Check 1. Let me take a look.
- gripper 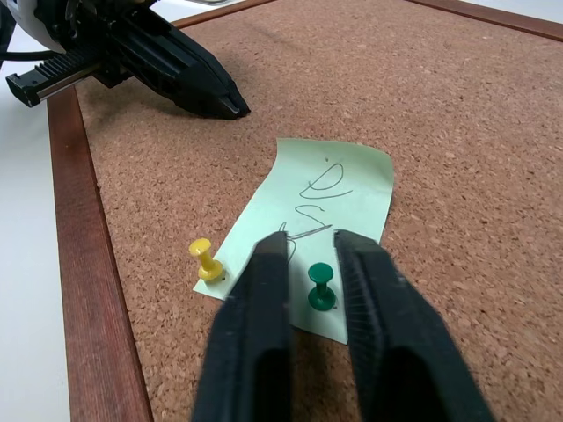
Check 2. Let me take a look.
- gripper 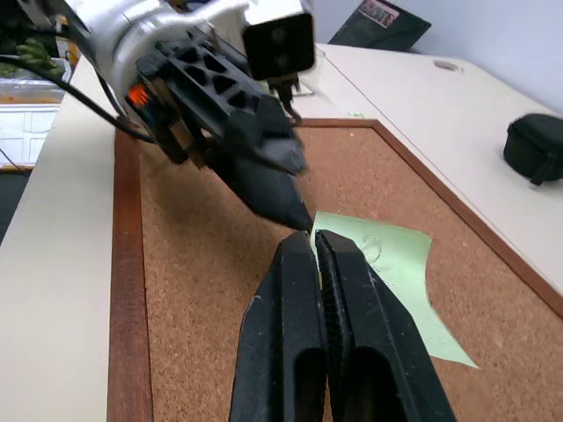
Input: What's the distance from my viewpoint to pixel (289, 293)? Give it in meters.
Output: 0.07
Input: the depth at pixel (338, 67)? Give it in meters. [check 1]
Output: 0.21
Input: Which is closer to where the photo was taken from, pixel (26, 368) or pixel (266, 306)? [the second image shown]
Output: pixel (266, 306)
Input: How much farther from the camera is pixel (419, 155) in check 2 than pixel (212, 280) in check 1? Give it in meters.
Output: 0.31
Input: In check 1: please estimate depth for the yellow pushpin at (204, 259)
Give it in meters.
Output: 0.10
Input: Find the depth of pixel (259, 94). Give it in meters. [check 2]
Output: 0.15
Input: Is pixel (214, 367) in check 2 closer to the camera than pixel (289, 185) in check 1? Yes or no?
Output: no
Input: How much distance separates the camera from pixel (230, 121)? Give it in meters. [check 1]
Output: 0.18
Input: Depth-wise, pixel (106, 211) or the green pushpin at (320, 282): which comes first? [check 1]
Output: green pushpin at (320, 282)
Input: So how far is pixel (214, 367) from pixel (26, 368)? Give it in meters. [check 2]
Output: 0.08
